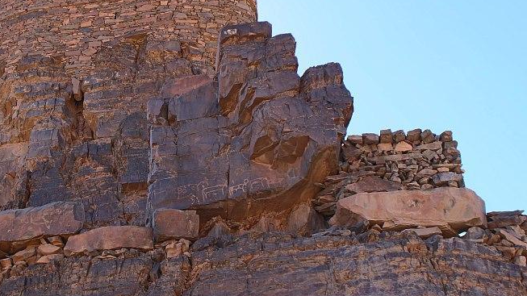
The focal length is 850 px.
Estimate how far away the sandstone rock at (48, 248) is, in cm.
1040.6
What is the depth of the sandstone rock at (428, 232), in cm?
916.4
